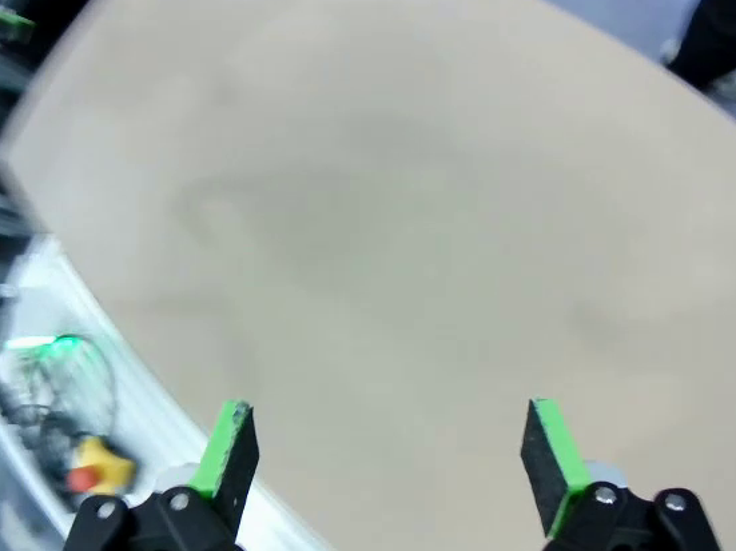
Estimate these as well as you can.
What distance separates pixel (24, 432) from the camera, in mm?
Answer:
The depth is 736 millimetres.
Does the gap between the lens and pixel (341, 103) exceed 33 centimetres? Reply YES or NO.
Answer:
YES
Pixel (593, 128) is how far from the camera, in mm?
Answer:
Its depth is about 414 millimetres.
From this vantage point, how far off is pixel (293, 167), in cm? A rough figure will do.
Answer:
Around 49 centimetres.
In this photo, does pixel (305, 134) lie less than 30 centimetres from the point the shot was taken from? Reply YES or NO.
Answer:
NO
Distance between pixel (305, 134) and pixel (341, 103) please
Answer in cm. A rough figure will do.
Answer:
About 5 centimetres apart.
